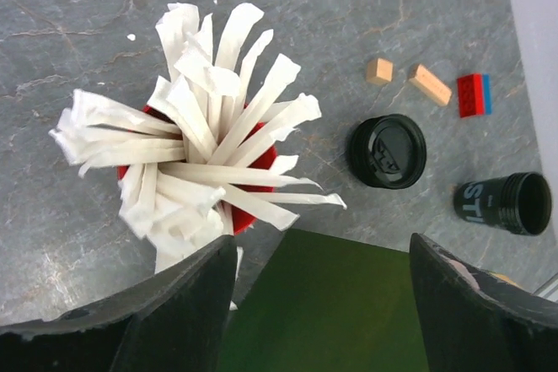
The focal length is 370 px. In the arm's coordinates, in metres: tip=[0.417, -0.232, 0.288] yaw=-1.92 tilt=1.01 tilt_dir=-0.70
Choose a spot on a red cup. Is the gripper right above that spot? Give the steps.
Red cup: pixel (242, 222)
Where the gripper would land: (198, 222)
Offset right in the image ≈ 0.006 m
Offset up in the image ≈ 0.004 m
Image right, in the arm's axes = (cos(yaw), sin(yaw)) = (cos(-1.92), sin(-1.92)) = (-0.342, -0.940)
Image up, in the arm's axes = (-sin(yaw), cos(yaw)) = (0.940, -0.342)
Move = offset right × image right + offset up × image up = 0.006 × (-0.342, -0.940) + 0.004 × (0.940, -0.342) = (0.002, -0.007) m
Target = tip + move = (0.417, -0.232) + (0.002, -0.007) = (0.419, -0.239) m
Length of the move = √(0.002² + (-0.007)²) = 0.007 m
Lined up (within 0.02 m)? 0.007 < 0.02, so yes
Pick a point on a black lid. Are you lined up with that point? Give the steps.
Black lid: pixel (388, 148)
Where the gripper would land: (198, 222)
Offset right in the image ≈ 0.218 m
Offset up in the image ≈ 0.089 m
Image right, in the arm's axes = (cos(yaw), sin(yaw)) = (cos(-1.92), sin(-1.92)) = (-0.342, -0.940)
Image up, in the arm's axes = (-sin(yaw), cos(yaw)) = (0.940, -0.342)
Move = offset right × image right + offset up × image up = 0.218 × (-0.342, -0.940) + 0.089 × (0.940, -0.342) = (0.009, -0.235) m
Target = tip + move = (0.417, -0.232) + (0.009, -0.235) = (0.426, -0.467) m
Length of the move = √(0.009² + (-0.235)²) = 0.235 m
Lined up (within 0.02 m)? 0.235 ≥ 0.02, so no
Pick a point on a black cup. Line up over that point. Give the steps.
Black cup: pixel (505, 202)
Where the gripper would land: (198, 222)
Offset right in the image ≈ 0.382 m
Offset up in the image ≈ 0.022 m
Image right, in the arm's axes = (cos(yaw), sin(yaw)) = (cos(-1.92), sin(-1.92)) = (-0.342, -0.940)
Image up, in the arm's axes = (-sin(yaw), cos(yaw)) = (0.940, -0.342)
Move = offset right × image right + offset up × image up = 0.382 × (-0.342, -0.940) + 0.022 × (0.940, -0.342) = (-0.110, -0.367) m
Target = tip + move = (0.417, -0.232) + (-0.110, -0.367) = (0.307, -0.599) m
Length of the move = √((-0.110)² + (-0.367)²) = 0.383 m
Already lined up (within 0.02 m)? 0.383 ≥ 0.02, so no
